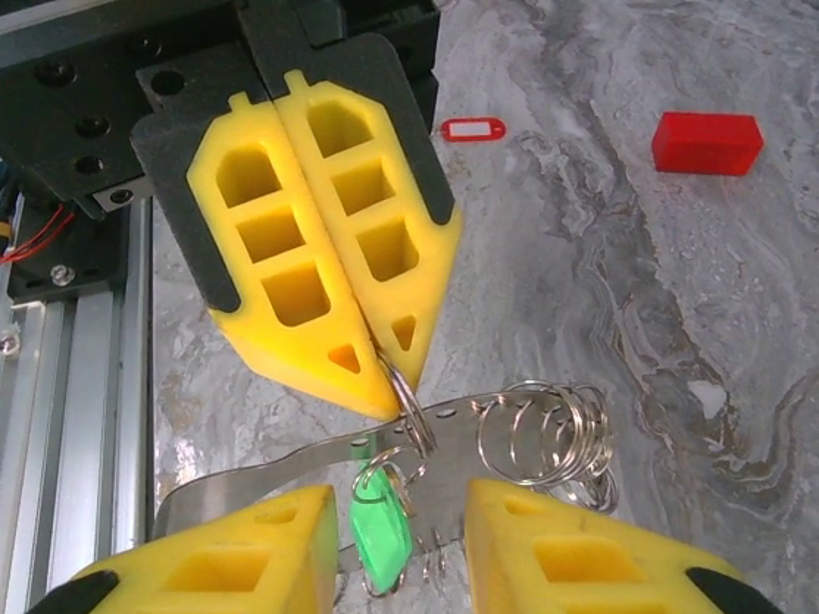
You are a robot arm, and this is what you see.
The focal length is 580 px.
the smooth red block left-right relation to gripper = Right
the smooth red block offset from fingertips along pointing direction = 31.1 cm
